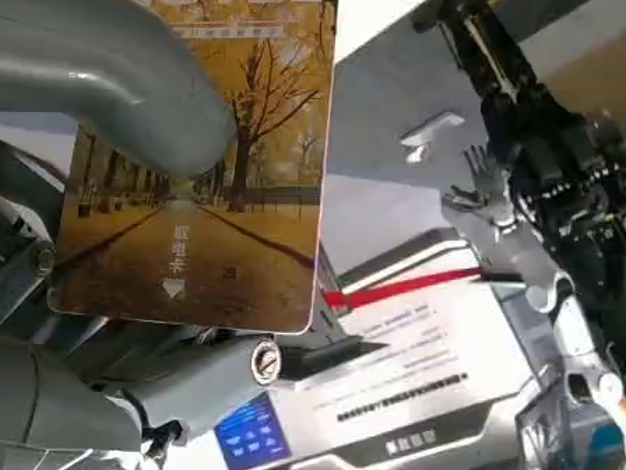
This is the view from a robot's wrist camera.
Between the surface at (509, 84) and the surface at (404, 369), the one lying at greater depth is the surface at (404, 369).
Between the surface at (513, 112) and the surface at (477, 297), the one lying at greater depth is the surface at (477, 297).
The camera sees the surface at (594, 209) at a depth of 2.0 meters.
The surface at (615, 211) sits 2.0 meters from the camera.
The surface at (498, 223) has a depth from the camera of 1.9 meters.
The distance of the surface at (615, 211) from the surface at (477, 297) is about 6.1 meters.
The actual distance between the surface at (404, 369) and the surface at (509, 84) is close to 6.5 meters.
The direct distance between the surface at (513, 112) and the surface at (594, 209) works out to 0.4 meters.
